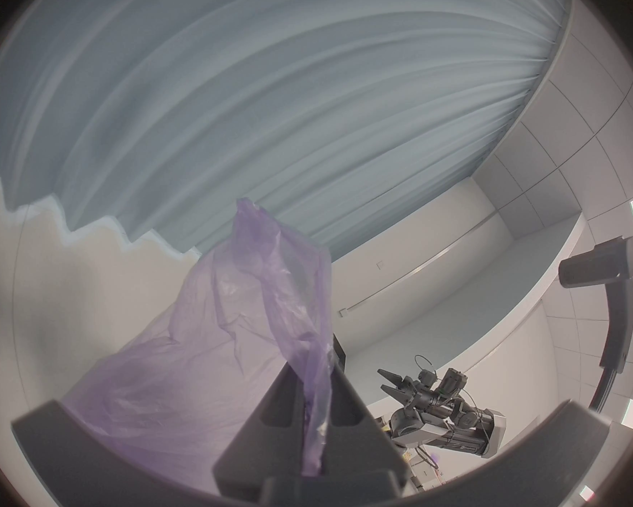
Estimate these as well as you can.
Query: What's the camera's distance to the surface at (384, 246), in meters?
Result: 2.172 m
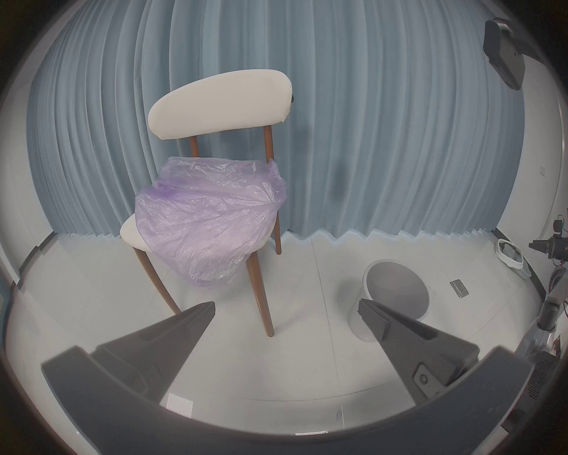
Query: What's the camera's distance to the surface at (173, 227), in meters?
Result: 0.235 m
